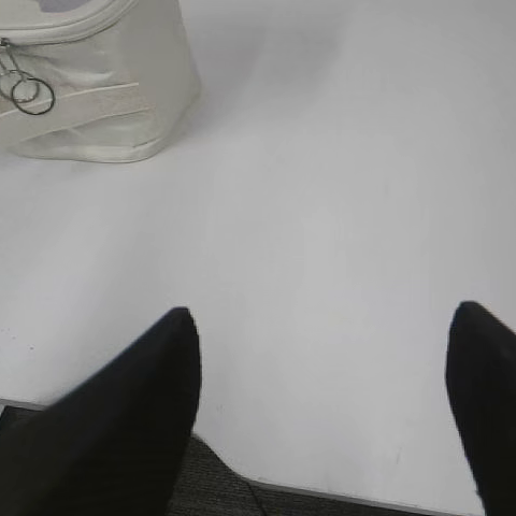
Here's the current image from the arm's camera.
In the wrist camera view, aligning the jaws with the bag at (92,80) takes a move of 5.9 in left and 0.9 in up.
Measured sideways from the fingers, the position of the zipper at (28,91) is 7.6 in left.
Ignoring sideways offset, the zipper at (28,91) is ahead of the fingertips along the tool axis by 10.6 in.
